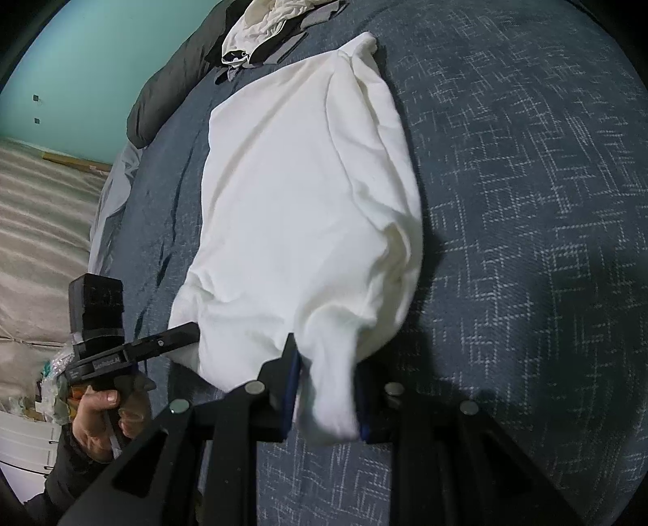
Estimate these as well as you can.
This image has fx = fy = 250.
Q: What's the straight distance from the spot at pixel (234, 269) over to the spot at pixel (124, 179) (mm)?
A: 1473
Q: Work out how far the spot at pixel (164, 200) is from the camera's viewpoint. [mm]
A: 433
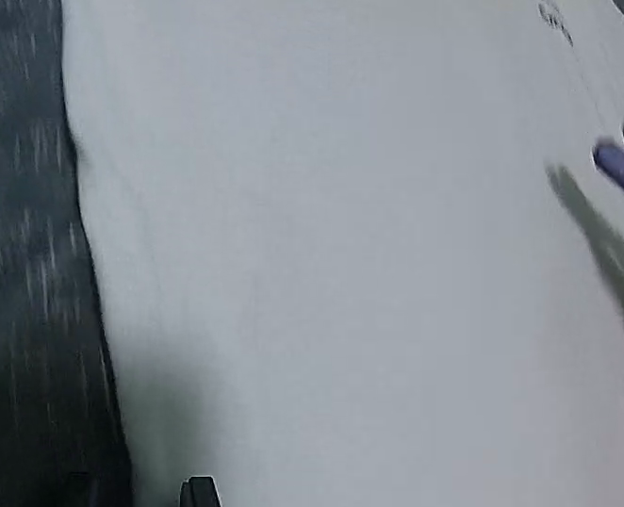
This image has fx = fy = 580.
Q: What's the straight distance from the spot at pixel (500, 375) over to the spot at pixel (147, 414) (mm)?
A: 158
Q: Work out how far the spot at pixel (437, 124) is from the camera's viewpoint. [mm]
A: 262
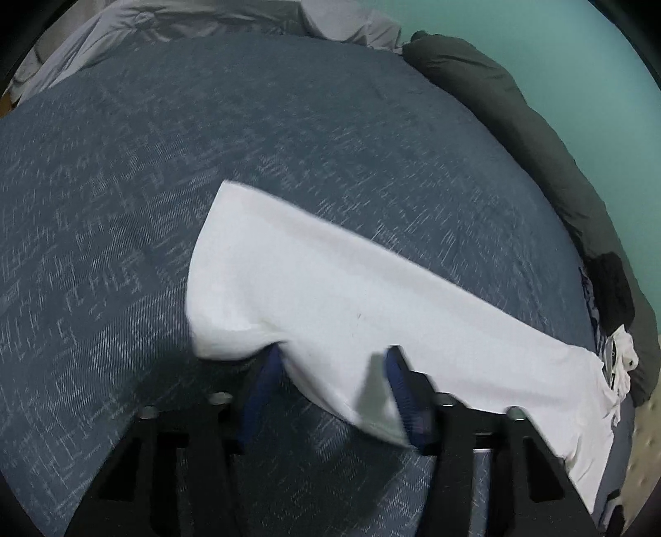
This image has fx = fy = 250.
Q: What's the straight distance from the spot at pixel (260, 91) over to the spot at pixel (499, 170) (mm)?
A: 476
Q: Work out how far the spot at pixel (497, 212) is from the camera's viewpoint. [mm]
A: 307
